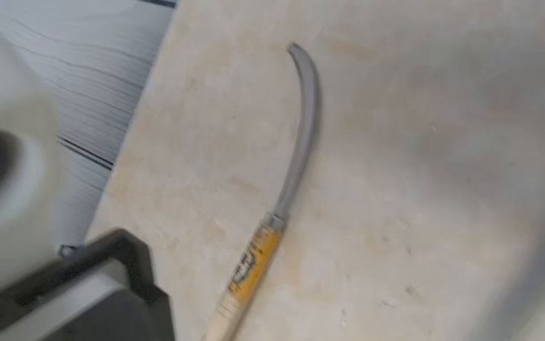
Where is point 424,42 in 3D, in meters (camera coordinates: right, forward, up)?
(0.108, 0.354, 0.083)

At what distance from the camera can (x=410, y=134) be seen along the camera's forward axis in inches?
13.50

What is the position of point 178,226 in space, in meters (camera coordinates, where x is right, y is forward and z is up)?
(-0.105, 0.520, -0.060)

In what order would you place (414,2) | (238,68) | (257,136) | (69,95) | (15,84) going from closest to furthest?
1. (15,84)
2. (414,2)
3. (257,136)
4. (238,68)
5. (69,95)

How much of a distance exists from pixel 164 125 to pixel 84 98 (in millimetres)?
135

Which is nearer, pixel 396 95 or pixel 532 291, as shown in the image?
pixel 532 291

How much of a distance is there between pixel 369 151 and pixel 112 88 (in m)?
0.423

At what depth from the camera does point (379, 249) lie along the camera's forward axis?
1.103ft

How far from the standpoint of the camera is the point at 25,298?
5.08 inches

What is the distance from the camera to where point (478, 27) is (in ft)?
1.072

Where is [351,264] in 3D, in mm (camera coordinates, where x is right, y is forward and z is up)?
(58, 349, -67)

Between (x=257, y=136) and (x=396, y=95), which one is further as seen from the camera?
(x=257, y=136)

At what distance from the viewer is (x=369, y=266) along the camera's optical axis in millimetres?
339

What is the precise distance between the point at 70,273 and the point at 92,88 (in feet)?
1.809

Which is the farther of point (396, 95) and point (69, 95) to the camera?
point (69, 95)

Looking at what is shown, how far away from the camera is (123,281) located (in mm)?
147

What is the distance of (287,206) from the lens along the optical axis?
1.347 ft

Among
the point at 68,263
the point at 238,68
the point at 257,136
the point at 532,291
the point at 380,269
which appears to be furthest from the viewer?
the point at 238,68

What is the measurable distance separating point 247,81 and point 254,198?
11.9cm

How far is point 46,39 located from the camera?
0.591 meters

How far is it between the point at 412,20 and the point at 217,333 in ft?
0.922

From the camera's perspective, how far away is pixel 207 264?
0.469 m

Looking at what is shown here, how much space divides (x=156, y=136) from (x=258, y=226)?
0.232 metres
